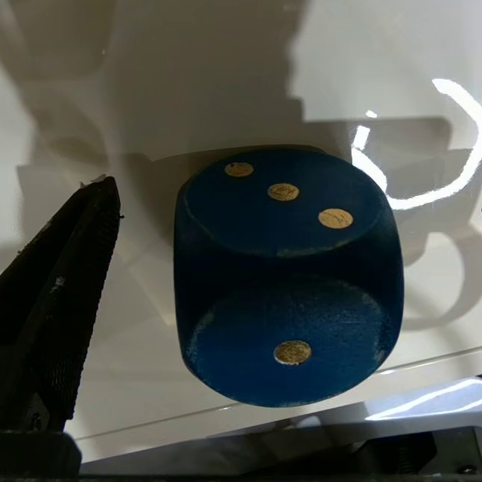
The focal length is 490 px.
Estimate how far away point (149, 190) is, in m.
0.15
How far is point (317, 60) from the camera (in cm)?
12.6
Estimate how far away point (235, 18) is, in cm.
11.9
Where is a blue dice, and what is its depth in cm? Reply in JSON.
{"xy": [287, 255], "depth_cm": 10.0}
